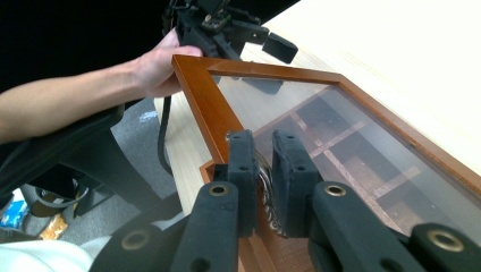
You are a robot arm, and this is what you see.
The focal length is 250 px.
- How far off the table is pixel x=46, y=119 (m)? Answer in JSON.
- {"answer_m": 0.13}
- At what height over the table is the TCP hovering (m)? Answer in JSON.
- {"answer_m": 0.19}
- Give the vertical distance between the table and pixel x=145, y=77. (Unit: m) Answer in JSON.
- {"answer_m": 0.13}
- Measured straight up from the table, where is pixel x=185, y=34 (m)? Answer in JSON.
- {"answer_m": 0.17}
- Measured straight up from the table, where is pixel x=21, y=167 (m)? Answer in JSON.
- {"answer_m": 0.09}
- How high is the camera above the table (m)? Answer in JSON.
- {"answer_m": 0.28}
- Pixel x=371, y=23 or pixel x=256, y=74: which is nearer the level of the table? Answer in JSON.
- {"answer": "pixel x=371, y=23"}
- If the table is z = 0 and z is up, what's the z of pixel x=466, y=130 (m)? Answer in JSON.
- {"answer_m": 0.00}
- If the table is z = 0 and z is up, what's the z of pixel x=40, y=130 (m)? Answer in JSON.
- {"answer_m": 0.12}
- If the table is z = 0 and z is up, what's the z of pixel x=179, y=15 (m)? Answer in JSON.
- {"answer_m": 0.18}
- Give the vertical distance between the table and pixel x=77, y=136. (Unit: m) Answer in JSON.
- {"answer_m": 0.09}
